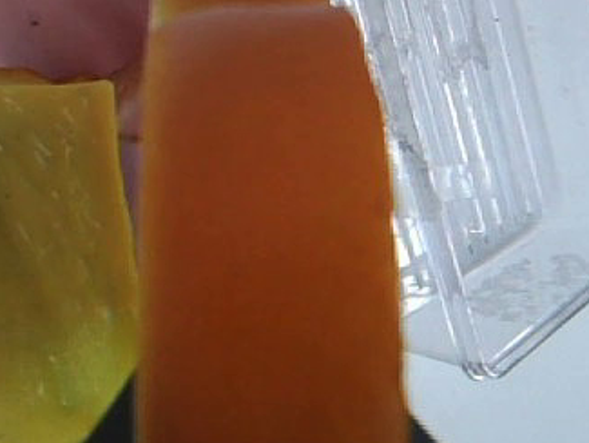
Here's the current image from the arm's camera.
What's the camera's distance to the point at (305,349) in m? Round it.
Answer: About 0.06 metres from the camera.
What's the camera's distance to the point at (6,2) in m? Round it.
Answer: About 0.22 metres from the camera.
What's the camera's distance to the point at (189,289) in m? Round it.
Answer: About 0.06 metres from the camera.
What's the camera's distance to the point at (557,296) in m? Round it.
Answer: About 0.32 metres from the camera.
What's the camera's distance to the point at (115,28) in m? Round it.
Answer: About 0.23 metres from the camera.
